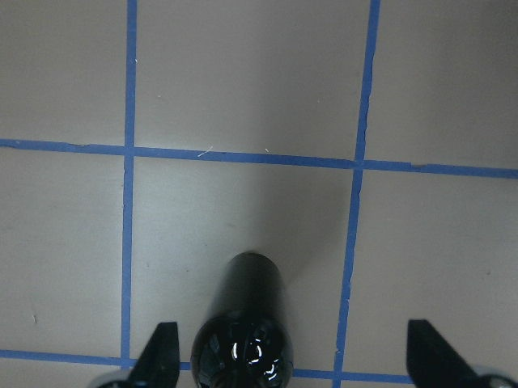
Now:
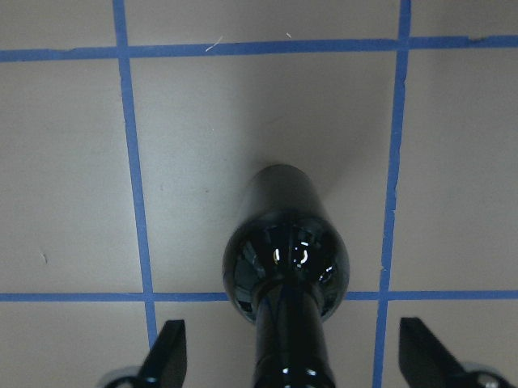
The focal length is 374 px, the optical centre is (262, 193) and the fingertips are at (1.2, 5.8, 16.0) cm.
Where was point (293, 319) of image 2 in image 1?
out of view
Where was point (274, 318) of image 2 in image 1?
out of view
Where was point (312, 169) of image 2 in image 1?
[279, 258]
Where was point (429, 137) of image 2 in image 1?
[379, 239]
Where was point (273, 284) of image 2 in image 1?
[229, 377]
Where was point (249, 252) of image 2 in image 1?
[214, 343]
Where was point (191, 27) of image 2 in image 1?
[188, 137]
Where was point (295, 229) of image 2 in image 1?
[252, 328]
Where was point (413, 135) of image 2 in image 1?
[365, 237]
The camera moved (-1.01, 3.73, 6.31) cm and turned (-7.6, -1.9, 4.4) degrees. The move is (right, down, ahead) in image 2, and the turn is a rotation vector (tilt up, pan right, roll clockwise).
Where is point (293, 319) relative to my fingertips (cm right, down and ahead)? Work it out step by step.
In image 1: out of view, so can't triangulate
Depth by eye ~ 14.9 cm
Right of the camera = (x - centre x) * depth / focal length = (293 - 262) * 14.9 / 374 = 1.2 cm
Down from the camera = (y - centre y) * depth / focal length = (319 - 193) * 14.9 / 374 = 5.0 cm
From the fingertips = (right, down, depth) - fingertips = (1.2, 5.0, 14.9) - (1.2, 5.8, 16.0) = (0.0, -0.8, -1.1) cm
If I closed now, would that point be between the fingertips? yes
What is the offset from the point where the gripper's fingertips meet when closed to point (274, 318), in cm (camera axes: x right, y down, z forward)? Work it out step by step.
In image 1: out of view, so can't triangulate
Depth by eye ~ 15.4 cm
Right of the camera = (x - centre x) * depth / focal length = (274 - 262) * 15.4 / 374 = 0.5 cm
Down from the camera = (y - centre y) * depth / focal length = (318 - 193) * 15.4 / 374 = 5.1 cm
From the fingertips = (right, down, depth) - fingertips = (0.5, 5.1, 15.4) - (1.2, 5.8, 16.0) = (-0.7, -0.7, -0.6) cm
If I closed now, would that point be between the fingertips? yes
